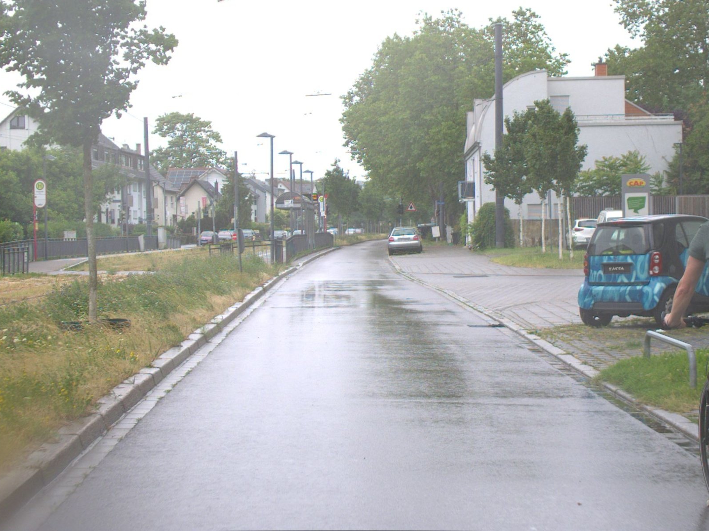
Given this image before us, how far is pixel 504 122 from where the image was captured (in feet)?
261

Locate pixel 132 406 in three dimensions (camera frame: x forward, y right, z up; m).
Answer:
(11.75, -1.72, -1.09)

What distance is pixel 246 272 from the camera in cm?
3350

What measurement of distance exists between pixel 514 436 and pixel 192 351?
642 centimetres

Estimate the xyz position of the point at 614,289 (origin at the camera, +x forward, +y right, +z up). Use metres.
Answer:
(20.99, 3.59, -0.33)

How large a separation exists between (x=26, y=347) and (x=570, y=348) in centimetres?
650

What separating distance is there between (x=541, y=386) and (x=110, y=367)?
4.07 metres

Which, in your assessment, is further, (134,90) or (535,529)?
(134,90)

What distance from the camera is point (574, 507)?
825 cm

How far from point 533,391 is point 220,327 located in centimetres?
646

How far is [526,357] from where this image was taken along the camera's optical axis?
56.4 ft

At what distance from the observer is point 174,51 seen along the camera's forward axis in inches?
680

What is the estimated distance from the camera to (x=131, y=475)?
9.15 m

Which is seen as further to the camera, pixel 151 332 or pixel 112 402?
pixel 151 332

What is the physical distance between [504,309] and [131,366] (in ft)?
42.3

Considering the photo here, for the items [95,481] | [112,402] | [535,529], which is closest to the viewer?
[535,529]

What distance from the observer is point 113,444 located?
33.9ft

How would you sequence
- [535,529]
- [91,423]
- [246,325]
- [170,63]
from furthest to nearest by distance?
[246,325]
[170,63]
[91,423]
[535,529]

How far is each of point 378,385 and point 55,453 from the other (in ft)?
18.5

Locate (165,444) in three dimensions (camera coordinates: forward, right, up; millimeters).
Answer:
(10307, -1280, -1206)

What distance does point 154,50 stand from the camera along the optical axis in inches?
686

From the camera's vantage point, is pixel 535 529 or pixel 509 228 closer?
pixel 535 529

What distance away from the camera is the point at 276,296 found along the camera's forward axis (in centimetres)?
3126
